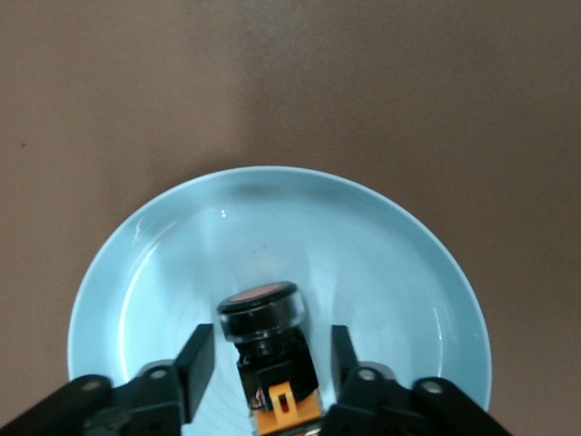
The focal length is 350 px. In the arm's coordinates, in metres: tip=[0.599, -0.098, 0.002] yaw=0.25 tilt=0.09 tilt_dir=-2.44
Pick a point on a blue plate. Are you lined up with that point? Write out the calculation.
Blue plate: pixel (232, 231)
Going straight down, the gripper lands at: (271, 354)
Offset right in the picture ≈ -0.015 m
Offset up in the picture ≈ 0.059 m
Picture right, in the arm's axes = (cos(yaw), sin(yaw)) = (cos(0.25), sin(0.25)) = (0.969, 0.247)
Picture up, in the arm's axes = (-sin(yaw), cos(yaw)) = (-0.247, 0.969)
Move = offset right × picture right + offset up × picture up = -0.015 × (0.969, 0.247) + 0.059 × (-0.247, 0.969) = (-0.029, 0.053) m
Goal = tip + move = (0.599, -0.098) + (-0.029, 0.053) = (0.570, -0.045) m
Length of the move = √((-0.029)² + 0.053²) = 0.060 m
Lined up (within 0.02 m)? 0.060 ≥ 0.02, so no
